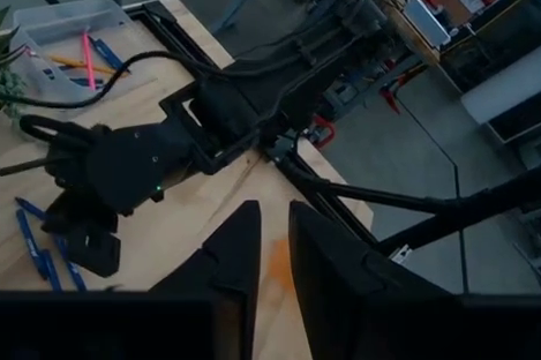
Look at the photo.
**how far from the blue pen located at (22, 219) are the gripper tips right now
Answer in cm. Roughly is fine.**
I estimate 42 centimetres.

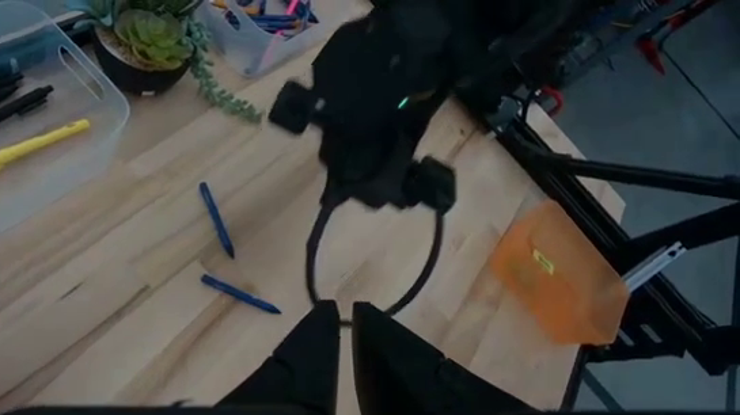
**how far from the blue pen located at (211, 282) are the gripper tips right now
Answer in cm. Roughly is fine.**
I estimate 34 centimetres.

